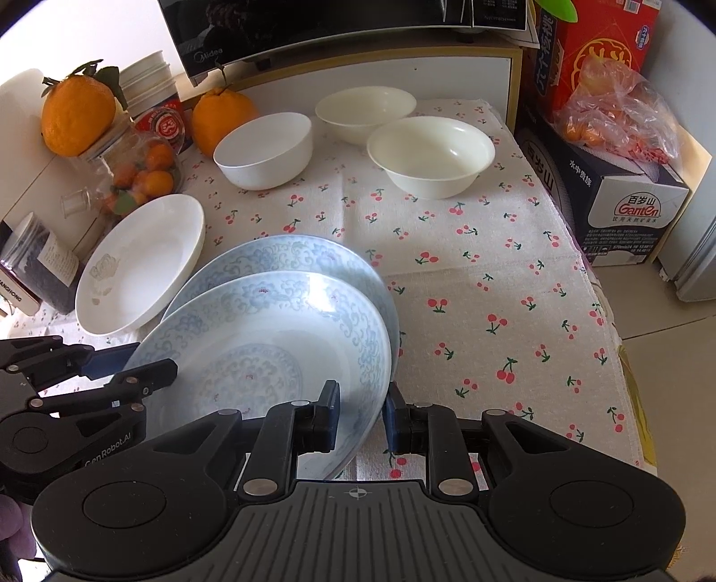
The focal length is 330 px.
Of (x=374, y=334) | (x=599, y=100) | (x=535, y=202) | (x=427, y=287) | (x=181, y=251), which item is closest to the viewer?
(x=374, y=334)

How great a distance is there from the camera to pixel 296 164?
0.317m

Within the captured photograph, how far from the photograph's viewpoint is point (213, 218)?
13.08 inches

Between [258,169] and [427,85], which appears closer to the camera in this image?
[258,169]

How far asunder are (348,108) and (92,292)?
38.0cm

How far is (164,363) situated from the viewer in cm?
17.0

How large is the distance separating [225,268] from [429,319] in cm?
16.5

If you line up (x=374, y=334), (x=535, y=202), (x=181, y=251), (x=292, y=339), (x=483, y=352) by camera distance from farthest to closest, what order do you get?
(x=181, y=251), (x=535, y=202), (x=483, y=352), (x=292, y=339), (x=374, y=334)

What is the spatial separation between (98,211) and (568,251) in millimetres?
558

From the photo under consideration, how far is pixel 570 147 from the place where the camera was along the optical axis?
455 millimetres

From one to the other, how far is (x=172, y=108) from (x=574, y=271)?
52.8 cm

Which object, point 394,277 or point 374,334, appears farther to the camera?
point 394,277

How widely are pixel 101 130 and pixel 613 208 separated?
77.3cm

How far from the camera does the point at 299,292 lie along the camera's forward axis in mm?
193

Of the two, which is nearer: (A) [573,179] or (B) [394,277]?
(B) [394,277]

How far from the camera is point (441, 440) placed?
0.244 ft

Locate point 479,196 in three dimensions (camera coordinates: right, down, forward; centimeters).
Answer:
(11.5, -10.8, 29.2)

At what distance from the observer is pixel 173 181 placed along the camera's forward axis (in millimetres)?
359

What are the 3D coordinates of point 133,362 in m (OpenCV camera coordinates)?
(-0.141, 0.033, 0.172)

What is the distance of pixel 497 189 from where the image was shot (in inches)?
11.48

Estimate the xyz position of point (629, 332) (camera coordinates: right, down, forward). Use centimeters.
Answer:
(54.4, 4.6, 51.1)

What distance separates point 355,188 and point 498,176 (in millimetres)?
147

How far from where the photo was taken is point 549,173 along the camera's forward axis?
22.31 inches
